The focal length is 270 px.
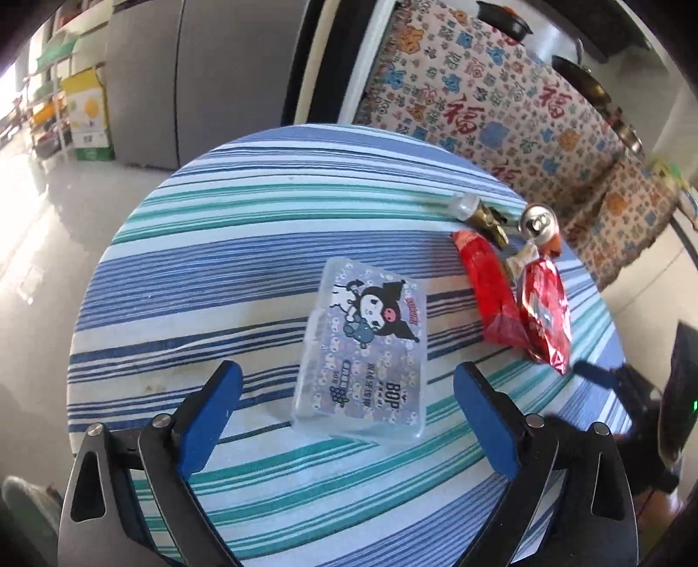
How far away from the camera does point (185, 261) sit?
166 mm

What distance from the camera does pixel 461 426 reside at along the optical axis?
14.9 centimetres

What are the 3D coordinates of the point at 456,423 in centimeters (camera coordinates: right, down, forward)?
(7.2, 8.5, 15.0)

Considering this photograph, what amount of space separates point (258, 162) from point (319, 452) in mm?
269

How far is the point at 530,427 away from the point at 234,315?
159mm

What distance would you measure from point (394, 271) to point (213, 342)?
0.464 feet

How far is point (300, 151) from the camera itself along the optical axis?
287 mm

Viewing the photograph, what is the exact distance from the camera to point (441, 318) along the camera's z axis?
196mm

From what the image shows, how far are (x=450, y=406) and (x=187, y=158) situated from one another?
1.218 metres

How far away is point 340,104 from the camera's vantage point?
2.136ft

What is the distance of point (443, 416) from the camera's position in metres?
0.151

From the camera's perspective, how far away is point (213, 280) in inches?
6.48

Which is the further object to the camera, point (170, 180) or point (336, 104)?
point (336, 104)

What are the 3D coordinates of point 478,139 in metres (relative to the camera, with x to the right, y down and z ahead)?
(0.421, -0.483, 0.681)

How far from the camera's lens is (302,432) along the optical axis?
128 millimetres

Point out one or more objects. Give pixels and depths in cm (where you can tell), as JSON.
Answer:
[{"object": "clear plastic box", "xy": [367, 349]}, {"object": "round table", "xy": [183, 279], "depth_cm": 15.8}]

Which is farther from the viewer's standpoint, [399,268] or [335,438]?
[399,268]

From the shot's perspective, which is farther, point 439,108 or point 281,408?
point 439,108
